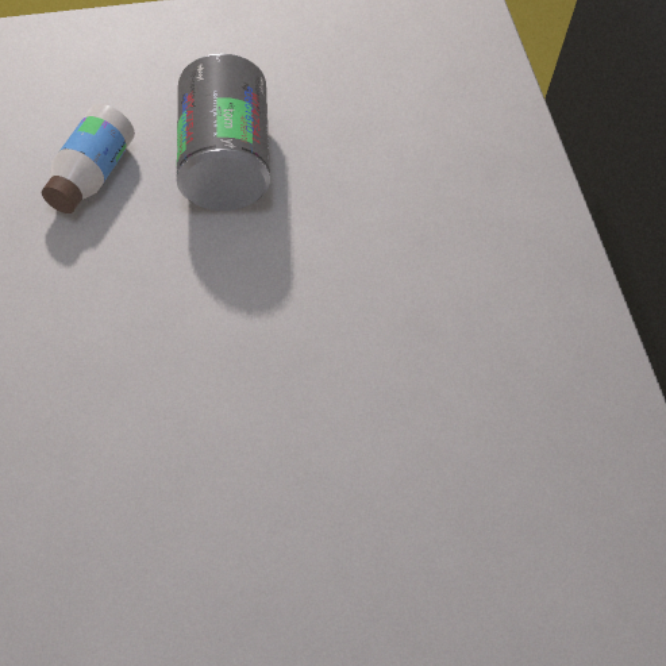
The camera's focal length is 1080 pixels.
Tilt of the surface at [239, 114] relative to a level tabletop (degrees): 23
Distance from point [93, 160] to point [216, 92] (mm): 112
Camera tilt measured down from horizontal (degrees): 59
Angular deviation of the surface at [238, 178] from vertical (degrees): 0
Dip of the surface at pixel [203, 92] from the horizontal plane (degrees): 24
